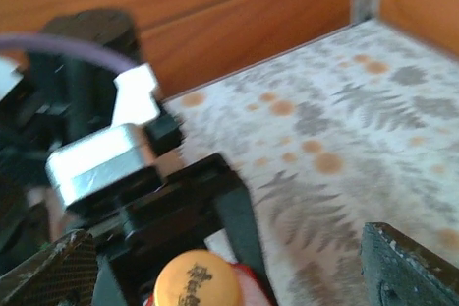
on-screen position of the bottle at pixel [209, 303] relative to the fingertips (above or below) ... below
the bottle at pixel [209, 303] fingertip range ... 0.038 m
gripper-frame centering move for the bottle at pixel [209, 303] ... 0.006 m to the left; 0.036 m down
